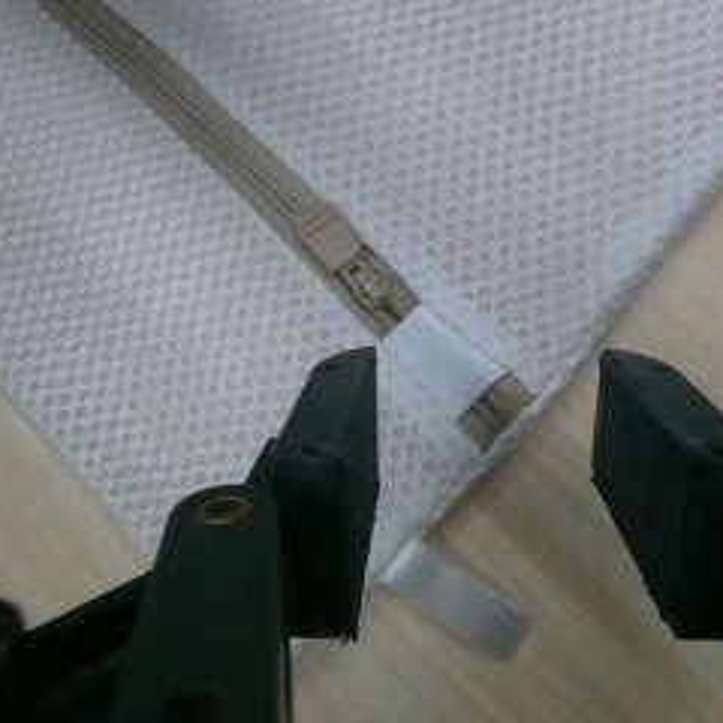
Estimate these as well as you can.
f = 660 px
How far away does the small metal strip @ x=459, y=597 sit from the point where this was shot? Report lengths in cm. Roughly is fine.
about 14 cm
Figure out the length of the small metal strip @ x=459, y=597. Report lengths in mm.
about 31 mm
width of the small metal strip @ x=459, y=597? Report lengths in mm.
about 12 mm
